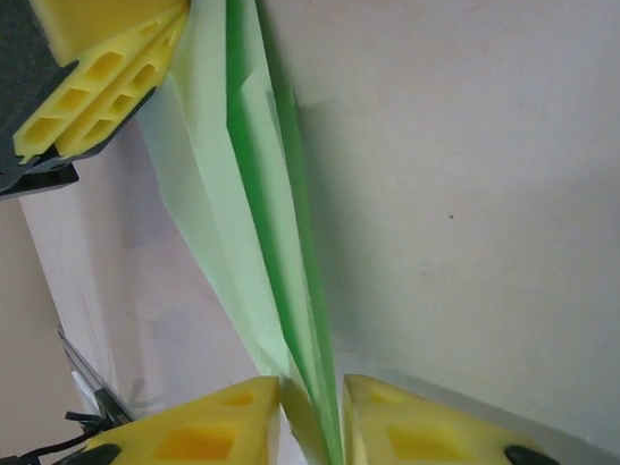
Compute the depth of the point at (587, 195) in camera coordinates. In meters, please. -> 0.062 meters
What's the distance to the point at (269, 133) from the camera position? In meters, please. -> 0.099 meters
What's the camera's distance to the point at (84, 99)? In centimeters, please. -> 11.3 centimeters
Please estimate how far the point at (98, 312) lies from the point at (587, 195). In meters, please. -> 0.382 meters
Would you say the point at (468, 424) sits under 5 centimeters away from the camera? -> No
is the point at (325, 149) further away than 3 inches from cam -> Yes
